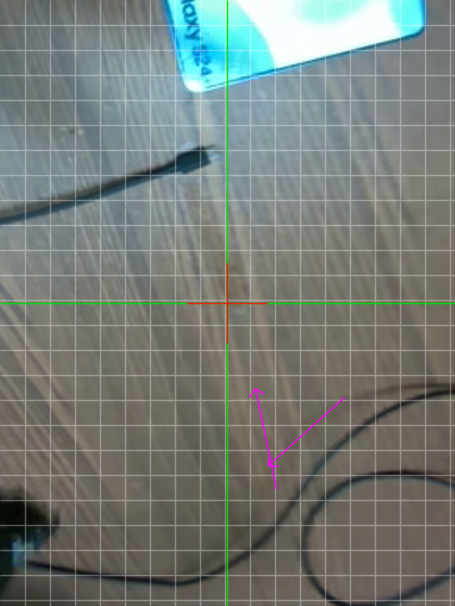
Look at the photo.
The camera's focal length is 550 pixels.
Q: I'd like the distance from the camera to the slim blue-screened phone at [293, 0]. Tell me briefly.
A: Around 0.310 m.
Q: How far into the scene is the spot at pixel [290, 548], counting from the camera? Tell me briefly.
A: 0.526 m.
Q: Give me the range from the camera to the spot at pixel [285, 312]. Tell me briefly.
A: Looks like 0.417 m.
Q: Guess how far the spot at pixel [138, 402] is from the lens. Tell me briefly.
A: It's 0.434 m away.
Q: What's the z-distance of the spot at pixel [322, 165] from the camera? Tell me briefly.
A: Its depth is about 0.369 m.
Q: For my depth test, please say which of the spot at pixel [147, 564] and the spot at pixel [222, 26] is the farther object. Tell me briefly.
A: Farther: the spot at pixel [147, 564]
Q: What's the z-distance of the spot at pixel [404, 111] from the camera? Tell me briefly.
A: Its depth is about 0.360 m.
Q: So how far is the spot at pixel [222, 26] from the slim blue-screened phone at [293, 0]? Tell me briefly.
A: Around 0.046 m.
